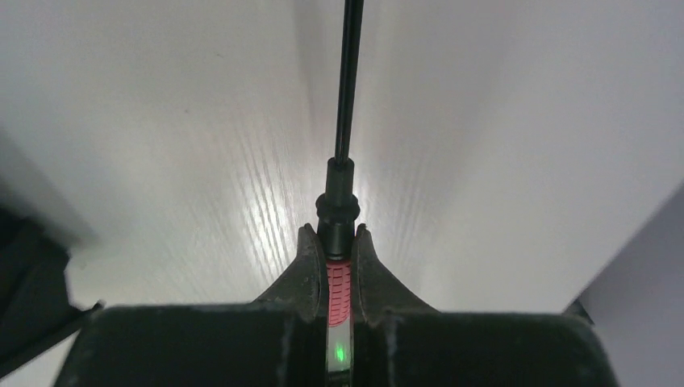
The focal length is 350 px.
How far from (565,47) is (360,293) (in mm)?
167

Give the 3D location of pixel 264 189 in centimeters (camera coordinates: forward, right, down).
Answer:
(20.3, -4.7, -0.2)

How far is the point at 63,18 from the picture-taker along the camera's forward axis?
126mm

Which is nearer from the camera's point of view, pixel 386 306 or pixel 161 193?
pixel 386 306

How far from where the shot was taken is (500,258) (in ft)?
1.004

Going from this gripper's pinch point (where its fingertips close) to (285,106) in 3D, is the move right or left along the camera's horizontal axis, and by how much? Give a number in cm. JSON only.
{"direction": "left", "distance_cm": 2.7}

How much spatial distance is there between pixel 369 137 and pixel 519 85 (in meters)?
0.082

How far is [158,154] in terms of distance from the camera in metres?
0.175

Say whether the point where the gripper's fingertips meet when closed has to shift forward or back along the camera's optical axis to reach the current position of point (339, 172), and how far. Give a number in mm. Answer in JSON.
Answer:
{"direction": "back", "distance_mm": 26}

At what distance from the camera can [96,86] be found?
0.145 meters

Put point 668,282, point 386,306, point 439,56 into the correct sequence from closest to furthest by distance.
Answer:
point 386,306
point 439,56
point 668,282

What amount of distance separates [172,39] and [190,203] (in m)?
0.095

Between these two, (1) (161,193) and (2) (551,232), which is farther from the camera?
(2) (551,232)

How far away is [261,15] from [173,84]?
0.162 feet

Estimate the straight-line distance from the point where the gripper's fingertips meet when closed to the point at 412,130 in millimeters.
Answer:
76

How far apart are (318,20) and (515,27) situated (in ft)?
0.296

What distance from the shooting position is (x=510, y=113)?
19.2 cm

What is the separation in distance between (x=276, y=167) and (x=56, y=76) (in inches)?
3.98

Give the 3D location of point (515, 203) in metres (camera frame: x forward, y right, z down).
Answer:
(0.253, 0.124, 0.007)

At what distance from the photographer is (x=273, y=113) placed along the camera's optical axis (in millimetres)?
169

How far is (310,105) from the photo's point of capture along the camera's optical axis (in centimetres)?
16.9

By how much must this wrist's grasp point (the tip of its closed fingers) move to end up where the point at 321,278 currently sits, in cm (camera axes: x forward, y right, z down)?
(-5.8, -0.5, 0.5)

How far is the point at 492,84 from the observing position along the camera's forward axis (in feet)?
0.581

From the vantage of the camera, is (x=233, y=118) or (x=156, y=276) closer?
(x=233, y=118)

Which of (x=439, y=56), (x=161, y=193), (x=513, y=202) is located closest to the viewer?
(x=439, y=56)

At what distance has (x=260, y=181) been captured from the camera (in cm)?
19.8

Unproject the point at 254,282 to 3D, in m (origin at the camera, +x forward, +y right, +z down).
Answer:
(0.271, -0.071, 0.069)
